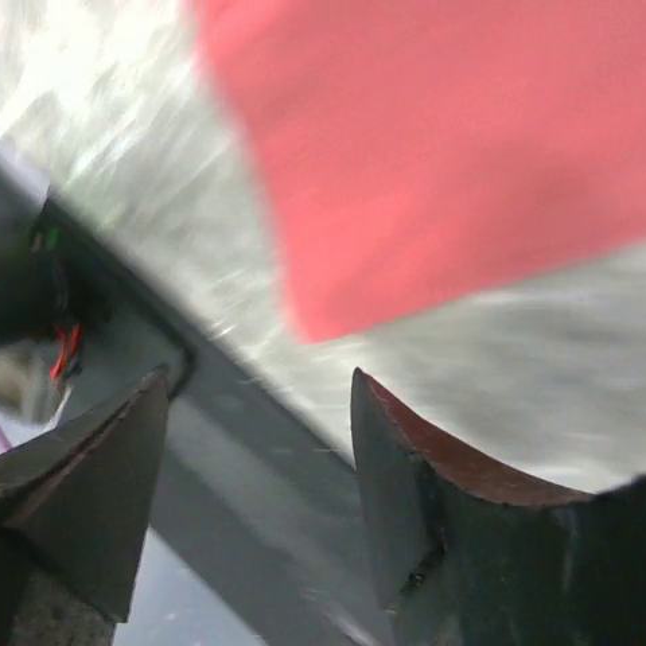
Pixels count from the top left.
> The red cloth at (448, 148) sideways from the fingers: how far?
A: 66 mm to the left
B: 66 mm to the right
B: 66 mm to the right
